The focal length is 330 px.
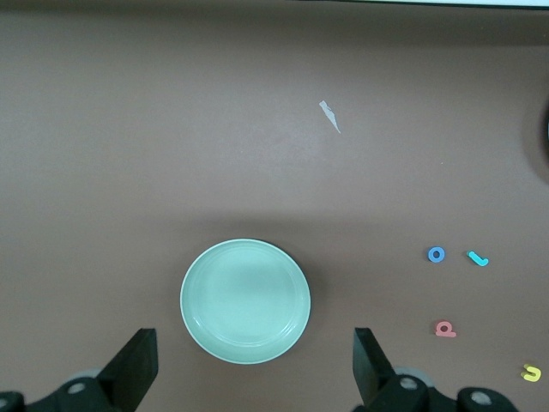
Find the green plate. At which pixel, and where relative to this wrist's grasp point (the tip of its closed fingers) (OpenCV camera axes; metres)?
(245, 300), offset (-0.039, 0.081, 0.359)

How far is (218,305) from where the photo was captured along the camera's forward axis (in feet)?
1.719

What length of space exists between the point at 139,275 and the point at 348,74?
44.8cm

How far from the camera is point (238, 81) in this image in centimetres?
49.3

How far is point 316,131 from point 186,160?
20.1 cm

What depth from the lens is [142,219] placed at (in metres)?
0.518

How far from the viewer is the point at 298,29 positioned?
19.02 inches

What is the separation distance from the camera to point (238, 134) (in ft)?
1.643

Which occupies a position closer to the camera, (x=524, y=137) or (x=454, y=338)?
(x=524, y=137)

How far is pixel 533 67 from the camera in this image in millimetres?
481

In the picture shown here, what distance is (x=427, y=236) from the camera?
51.1cm

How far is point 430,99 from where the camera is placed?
1.605ft

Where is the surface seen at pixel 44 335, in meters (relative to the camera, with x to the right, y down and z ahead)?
(-0.383, 0.206, 0.542)

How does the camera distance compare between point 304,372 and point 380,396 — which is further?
point 304,372

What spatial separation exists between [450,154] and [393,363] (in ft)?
1.123

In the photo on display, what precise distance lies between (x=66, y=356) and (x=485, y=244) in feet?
2.293

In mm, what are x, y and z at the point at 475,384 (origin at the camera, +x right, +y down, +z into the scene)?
(323, 285, 535)
